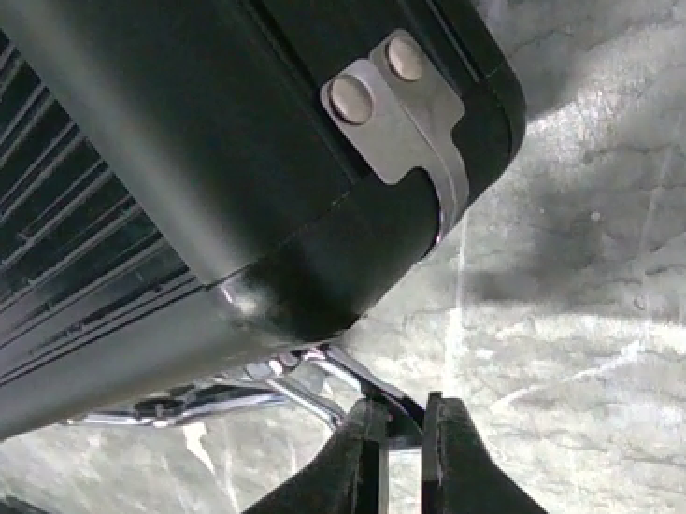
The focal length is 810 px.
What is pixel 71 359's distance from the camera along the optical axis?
13.8cm

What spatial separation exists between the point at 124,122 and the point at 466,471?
0.057m

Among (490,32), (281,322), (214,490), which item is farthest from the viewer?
(214,490)

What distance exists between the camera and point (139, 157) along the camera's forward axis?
0.308 ft

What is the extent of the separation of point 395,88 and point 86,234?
45 mm

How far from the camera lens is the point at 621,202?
133mm

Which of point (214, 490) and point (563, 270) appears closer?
point (563, 270)

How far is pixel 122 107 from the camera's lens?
9.2 centimetres

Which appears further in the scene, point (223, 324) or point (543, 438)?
point (543, 438)

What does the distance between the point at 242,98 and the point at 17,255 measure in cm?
5.7

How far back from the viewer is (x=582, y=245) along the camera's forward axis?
142mm

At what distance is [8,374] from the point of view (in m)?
0.163

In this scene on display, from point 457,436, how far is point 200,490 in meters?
0.231

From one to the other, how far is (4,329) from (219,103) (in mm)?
81

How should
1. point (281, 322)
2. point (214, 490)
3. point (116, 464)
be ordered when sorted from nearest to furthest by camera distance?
point (281, 322) < point (214, 490) < point (116, 464)

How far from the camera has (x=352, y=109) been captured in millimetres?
100

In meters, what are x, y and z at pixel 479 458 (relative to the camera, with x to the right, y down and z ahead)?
(0.018, 0.027, 0.105)

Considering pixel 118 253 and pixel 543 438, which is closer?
pixel 118 253

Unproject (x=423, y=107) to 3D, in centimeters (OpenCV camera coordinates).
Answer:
(1.1, -1.9, 10.7)

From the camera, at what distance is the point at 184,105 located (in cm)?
9.2

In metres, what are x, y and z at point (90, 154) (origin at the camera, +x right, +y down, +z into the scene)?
(-0.030, -0.012, 0.102)

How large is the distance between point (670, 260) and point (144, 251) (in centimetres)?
8.4

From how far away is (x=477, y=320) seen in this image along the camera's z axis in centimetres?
17.0
